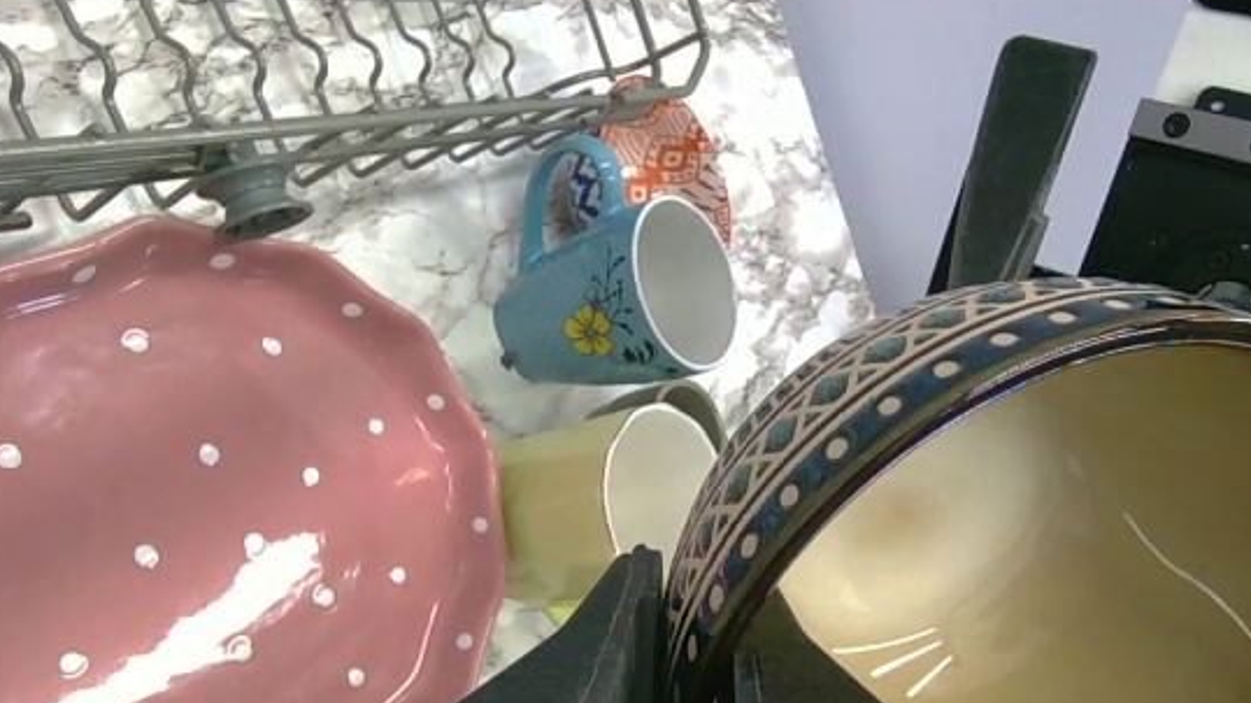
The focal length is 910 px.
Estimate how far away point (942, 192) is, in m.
0.81
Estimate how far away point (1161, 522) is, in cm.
15.9
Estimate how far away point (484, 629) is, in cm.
35.0
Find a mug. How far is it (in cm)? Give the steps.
Position in the image: (631, 299)
Edges: (616, 173), (616, 382)
Apparent size = 382 - 173 = 209 px
Real size ≈ 9.5 cm
Depth = focal length * real size / apparent size = 910 * 9.5 / 209 = 41.4 cm
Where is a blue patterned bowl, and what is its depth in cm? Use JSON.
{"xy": [1082, 506], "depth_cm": 16.5}
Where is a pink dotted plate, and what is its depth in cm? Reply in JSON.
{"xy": [245, 496], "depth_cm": 29.4}
